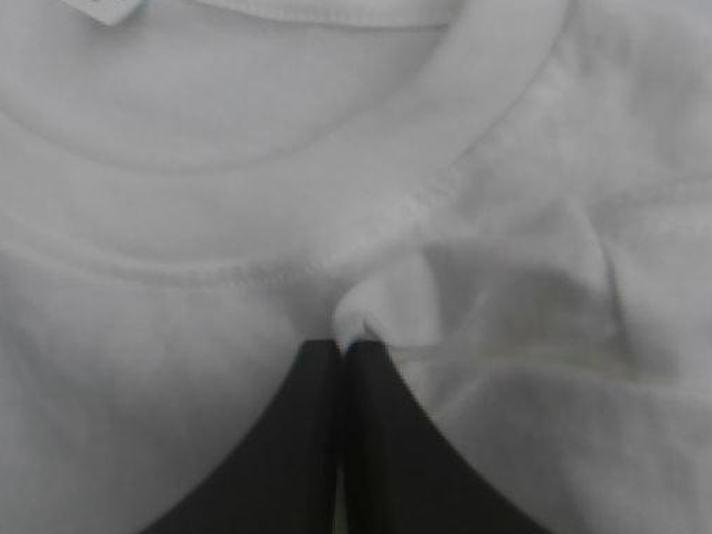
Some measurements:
camera to point (341, 409) distance pls
A) 3 cm
B) 10 cm
C) 18 cm
D) 6 cm
B)
distance from camera to the collar at (212, 221)?
A) 29 cm
B) 14 cm
C) 7 cm
D) 3 cm
B)
If I drew a straight line from point (341, 409) to the collar at (212, 221), how long would it be?
A) 6 cm
B) 3 cm
C) 13 cm
A)
